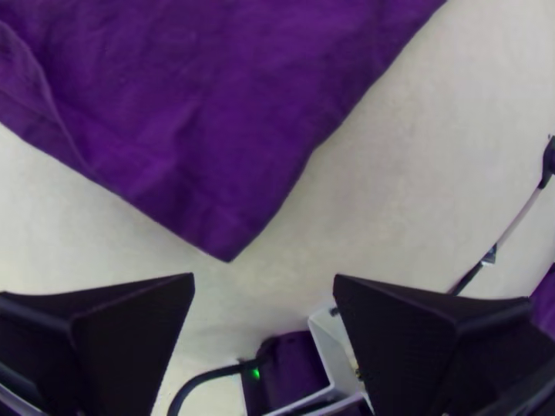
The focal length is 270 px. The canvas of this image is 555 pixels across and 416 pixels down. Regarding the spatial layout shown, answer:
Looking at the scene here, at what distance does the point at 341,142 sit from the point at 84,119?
11.6cm

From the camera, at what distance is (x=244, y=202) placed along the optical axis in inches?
4.60

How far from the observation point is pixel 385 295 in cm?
7.2

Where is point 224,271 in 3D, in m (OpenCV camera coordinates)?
(-0.028, 0.034, 0.138)

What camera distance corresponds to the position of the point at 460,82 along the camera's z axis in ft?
0.39

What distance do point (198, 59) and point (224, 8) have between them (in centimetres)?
2.3

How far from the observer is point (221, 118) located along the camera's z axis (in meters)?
0.10

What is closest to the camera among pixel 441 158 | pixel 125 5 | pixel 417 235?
pixel 125 5

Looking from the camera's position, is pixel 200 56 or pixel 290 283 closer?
pixel 200 56

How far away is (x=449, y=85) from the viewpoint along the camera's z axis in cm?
11.7

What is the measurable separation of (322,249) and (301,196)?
3.7cm

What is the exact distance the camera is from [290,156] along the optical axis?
0.11m

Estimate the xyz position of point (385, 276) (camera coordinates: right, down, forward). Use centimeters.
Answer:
(7.6, 4.8, 17.2)

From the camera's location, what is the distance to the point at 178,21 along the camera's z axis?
0.08 m

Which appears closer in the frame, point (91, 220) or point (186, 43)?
point (186, 43)

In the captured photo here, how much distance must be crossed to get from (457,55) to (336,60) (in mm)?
87

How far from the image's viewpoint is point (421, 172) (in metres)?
0.14

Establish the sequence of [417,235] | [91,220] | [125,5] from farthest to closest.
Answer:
[417,235]
[91,220]
[125,5]

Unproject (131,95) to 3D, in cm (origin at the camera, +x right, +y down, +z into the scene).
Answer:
(-5.7, -4.5, 8.7)

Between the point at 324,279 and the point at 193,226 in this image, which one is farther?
the point at 324,279

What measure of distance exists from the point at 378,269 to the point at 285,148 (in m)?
0.11

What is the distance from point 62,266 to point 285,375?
0.500 ft

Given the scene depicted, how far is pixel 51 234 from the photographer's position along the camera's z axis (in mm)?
103
